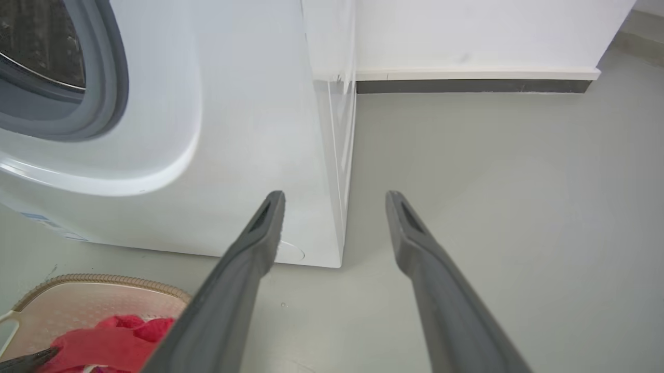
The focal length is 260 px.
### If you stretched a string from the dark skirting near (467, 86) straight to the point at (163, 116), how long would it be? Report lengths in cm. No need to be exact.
80 cm

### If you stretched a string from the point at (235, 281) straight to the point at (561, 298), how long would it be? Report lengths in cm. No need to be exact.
55 cm

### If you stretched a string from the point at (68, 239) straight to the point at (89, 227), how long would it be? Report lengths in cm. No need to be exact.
22 cm

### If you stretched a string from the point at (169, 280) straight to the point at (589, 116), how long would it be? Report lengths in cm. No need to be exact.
109 cm

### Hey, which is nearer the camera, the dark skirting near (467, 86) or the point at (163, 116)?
the point at (163, 116)

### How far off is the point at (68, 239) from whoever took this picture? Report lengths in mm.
571 mm

